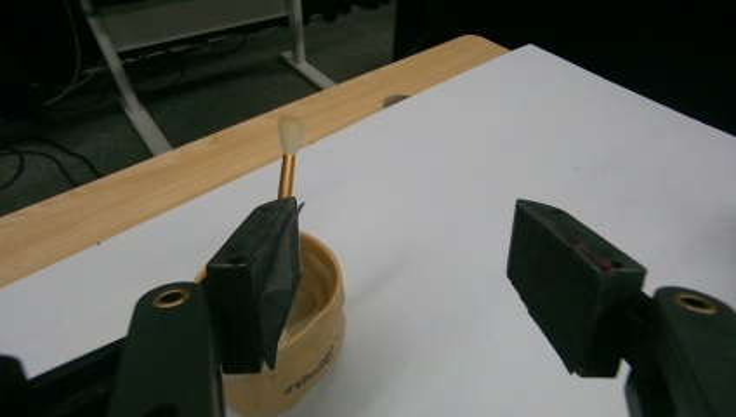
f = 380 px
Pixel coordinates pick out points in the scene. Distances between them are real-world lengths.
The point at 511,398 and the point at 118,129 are 1670 mm apart.
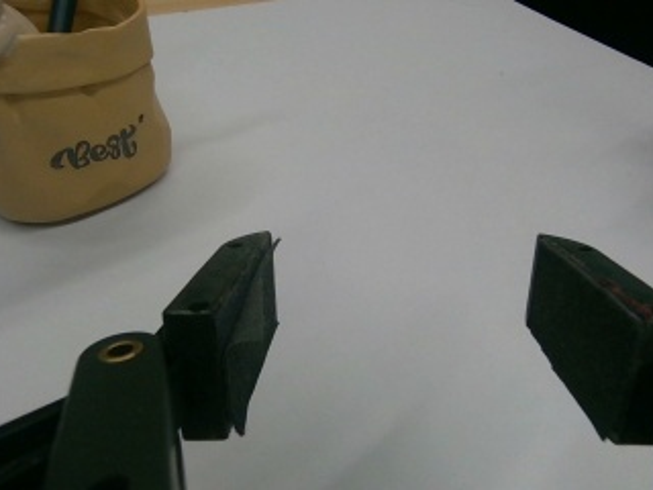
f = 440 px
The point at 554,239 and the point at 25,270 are 189 mm apart.
